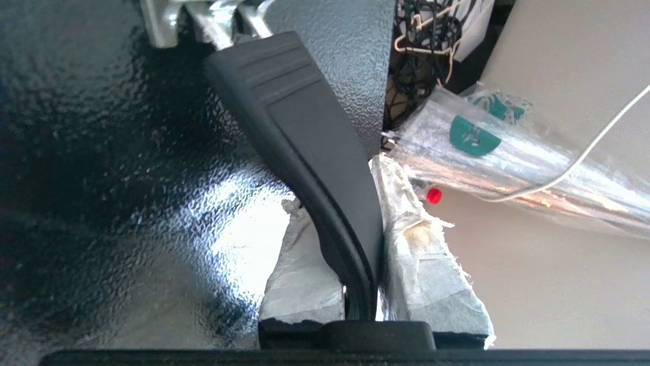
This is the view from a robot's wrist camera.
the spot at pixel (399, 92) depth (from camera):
76cm
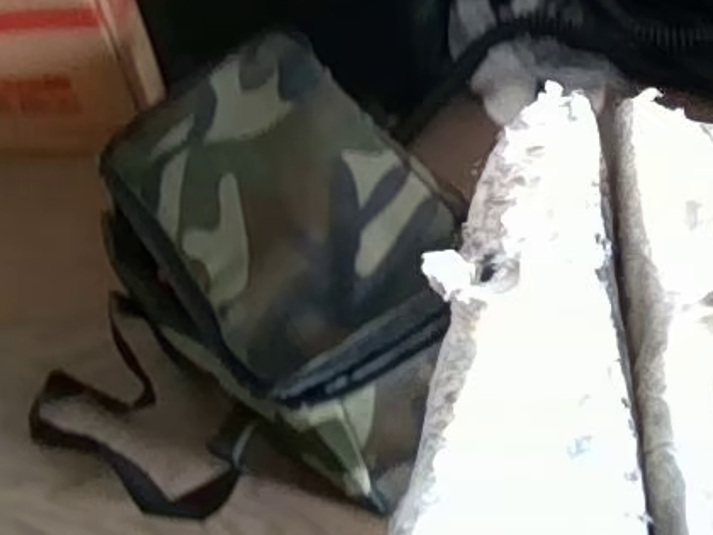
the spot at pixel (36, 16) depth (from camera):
96cm
